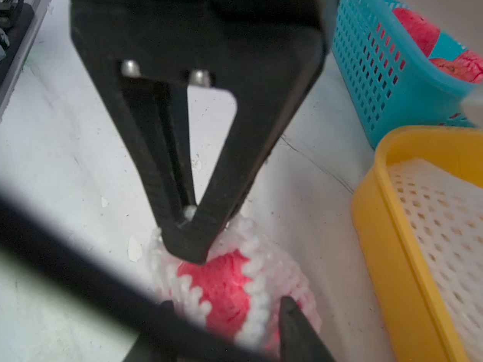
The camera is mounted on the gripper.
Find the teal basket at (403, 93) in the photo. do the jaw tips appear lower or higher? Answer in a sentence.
In the photo, the jaw tips appear lower than the teal basket at (403, 93).
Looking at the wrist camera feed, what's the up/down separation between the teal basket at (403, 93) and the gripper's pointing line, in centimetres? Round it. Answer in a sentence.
The tool-frame vertical offset from the gripper line to the teal basket comes out to 4cm up.
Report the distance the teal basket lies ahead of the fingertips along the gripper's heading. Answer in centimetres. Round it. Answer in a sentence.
Measured along the approach axis, the fingertips are short of the teal basket by 15cm.
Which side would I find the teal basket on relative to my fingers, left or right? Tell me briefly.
The teal basket lies to the gripper's right.
